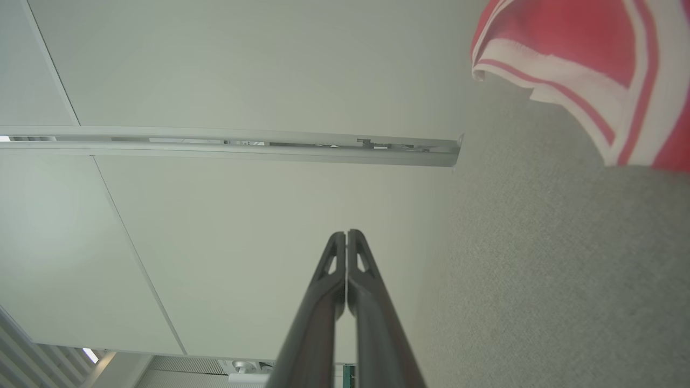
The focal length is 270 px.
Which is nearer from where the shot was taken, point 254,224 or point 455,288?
point 455,288

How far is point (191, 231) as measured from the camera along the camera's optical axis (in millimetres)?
904

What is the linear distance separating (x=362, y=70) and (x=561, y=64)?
548 mm

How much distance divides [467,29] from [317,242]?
2.269ft

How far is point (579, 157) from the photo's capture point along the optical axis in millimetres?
166

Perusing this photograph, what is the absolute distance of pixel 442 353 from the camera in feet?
1.215

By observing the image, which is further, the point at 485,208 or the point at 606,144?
the point at 485,208

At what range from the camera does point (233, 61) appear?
0.631 m

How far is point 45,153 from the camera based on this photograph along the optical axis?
2.515 feet

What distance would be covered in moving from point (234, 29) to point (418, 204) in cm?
64.6

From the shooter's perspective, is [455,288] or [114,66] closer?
[455,288]

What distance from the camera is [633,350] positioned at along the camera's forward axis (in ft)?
0.410

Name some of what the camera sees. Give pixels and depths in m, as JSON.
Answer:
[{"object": "garment", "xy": [588, 59], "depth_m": 0.132}]

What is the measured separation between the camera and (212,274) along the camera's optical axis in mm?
998

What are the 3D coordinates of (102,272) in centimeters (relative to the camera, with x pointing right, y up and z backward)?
(-97.0, -23.2, -103.6)

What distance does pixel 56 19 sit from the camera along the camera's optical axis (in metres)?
0.591

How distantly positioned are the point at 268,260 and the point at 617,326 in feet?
3.003

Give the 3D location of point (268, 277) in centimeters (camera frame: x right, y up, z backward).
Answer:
(-28.0, -23.3, -98.5)
